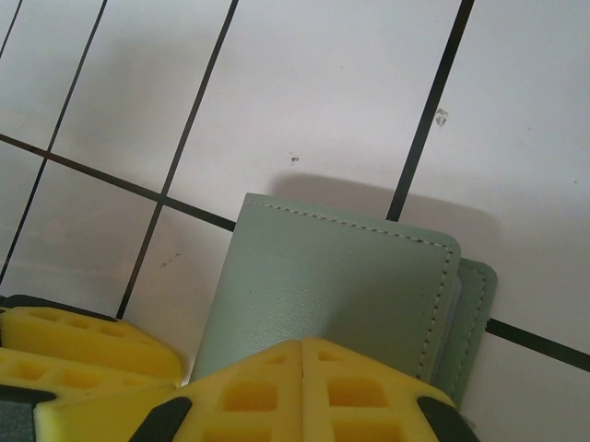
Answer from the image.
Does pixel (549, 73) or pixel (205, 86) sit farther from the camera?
pixel (205, 86)
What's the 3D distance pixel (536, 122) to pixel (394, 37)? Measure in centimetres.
5.5 cm
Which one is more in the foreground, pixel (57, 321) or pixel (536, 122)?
pixel (536, 122)
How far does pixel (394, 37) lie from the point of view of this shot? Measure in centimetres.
12.7 cm
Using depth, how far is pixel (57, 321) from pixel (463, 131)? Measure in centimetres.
15.2 cm
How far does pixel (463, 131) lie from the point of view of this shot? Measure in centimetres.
11.1 cm
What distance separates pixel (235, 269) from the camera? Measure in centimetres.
11.6 cm
